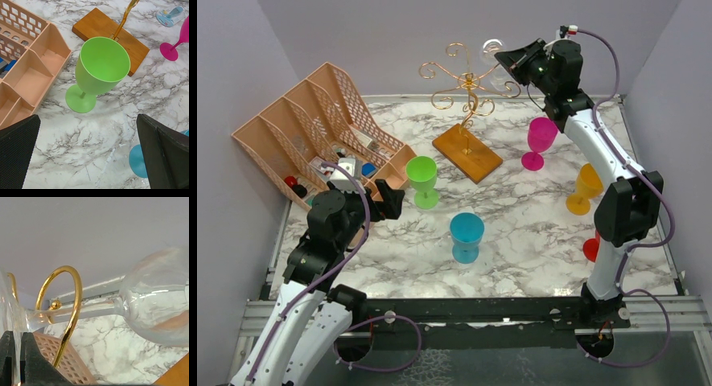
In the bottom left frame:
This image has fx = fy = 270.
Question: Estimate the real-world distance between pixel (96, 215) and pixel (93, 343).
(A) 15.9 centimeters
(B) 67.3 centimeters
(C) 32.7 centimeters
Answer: (C)

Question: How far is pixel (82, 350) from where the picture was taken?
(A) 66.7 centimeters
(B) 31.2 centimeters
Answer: (A)

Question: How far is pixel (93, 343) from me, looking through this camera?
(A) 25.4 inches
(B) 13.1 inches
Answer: (A)

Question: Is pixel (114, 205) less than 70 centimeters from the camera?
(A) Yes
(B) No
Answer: (A)

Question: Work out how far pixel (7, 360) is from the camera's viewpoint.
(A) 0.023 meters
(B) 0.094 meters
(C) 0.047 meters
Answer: (B)

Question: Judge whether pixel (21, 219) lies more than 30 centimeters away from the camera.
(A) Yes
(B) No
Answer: (A)

